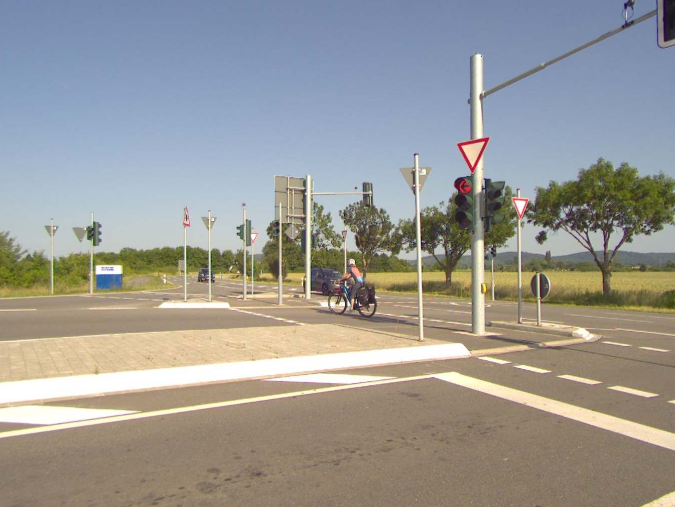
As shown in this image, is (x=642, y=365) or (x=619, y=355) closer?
(x=642, y=365)

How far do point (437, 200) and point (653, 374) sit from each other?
4213cm

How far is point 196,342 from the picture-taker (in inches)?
300

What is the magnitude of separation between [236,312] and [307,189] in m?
12.2

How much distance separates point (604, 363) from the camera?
7.78 metres

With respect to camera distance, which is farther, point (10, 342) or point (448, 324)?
point (448, 324)

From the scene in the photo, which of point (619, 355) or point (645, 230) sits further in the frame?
point (645, 230)

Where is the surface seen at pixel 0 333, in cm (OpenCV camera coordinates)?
(-636, 145, 879)

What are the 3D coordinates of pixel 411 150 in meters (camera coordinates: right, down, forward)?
(1.30, -1.75, 8.96)

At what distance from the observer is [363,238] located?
60239 millimetres

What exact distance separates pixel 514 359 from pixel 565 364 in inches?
28.2

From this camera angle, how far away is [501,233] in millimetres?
42384

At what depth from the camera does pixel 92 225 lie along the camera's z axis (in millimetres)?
23880

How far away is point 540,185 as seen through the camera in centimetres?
3614

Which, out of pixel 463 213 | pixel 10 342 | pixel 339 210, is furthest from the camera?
pixel 339 210

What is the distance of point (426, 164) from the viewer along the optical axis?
919 cm

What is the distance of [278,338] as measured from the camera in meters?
8.42

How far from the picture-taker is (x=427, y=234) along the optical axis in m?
49.3

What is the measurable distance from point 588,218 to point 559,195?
6464 millimetres

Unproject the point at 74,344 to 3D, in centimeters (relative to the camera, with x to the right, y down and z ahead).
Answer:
(-392, 130, 702)

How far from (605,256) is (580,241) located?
1766mm

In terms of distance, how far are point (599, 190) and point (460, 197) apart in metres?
25.7

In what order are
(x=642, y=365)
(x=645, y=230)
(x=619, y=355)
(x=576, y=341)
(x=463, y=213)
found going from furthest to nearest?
(x=645, y=230) → (x=463, y=213) → (x=576, y=341) → (x=619, y=355) → (x=642, y=365)
